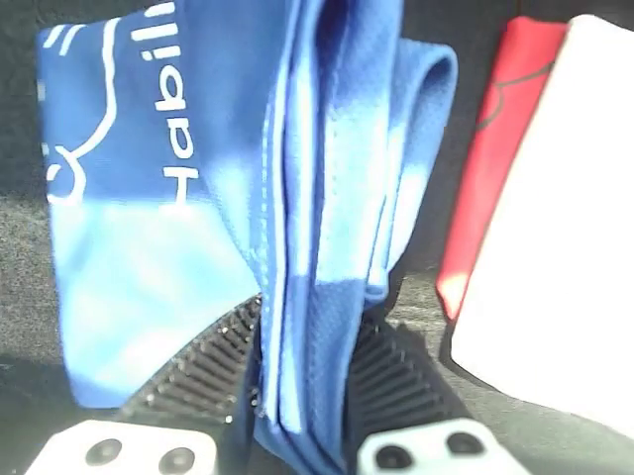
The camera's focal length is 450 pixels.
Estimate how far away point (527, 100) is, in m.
0.188
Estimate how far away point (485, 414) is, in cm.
23.7
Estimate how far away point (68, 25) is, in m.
0.192
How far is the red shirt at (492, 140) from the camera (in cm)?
19.1
